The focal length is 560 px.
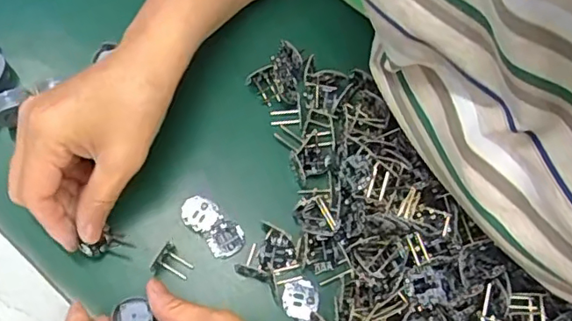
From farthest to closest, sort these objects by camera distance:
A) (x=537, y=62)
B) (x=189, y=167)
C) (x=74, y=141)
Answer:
1. (x=189, y=167)
2. (x=74, y=141)
3. (x=537, y=62)

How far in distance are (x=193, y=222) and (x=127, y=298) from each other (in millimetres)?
63

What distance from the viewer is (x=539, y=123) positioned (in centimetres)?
30.0

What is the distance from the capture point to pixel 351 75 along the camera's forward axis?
40.4 cm

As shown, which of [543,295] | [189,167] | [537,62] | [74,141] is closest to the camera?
[537,62]

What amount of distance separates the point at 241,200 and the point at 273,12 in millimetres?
151

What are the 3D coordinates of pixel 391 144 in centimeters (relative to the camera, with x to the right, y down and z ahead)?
(7.2, -1.1, 38.1)

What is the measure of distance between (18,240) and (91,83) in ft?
0.401

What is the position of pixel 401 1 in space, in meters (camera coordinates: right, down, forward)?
(0.064, -0.088, 0.308)

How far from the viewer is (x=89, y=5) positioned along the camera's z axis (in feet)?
1.429

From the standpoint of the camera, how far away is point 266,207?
1.245ft

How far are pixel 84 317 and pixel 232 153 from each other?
14.4 cm

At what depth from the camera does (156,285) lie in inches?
13.64

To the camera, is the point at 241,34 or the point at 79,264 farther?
the point at 241,34

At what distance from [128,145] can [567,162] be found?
24.5cm

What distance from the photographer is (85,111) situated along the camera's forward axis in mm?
314

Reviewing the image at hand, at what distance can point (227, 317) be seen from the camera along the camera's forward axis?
12.58 inches

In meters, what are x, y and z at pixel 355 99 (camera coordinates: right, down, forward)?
(0.051, -0.044, 0.407)

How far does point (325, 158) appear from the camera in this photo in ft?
1.276

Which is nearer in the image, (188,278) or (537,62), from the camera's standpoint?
(537,62)

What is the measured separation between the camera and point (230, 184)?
385mm

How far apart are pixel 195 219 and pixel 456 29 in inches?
7.99

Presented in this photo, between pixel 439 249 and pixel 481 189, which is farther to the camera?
pixel 439 249
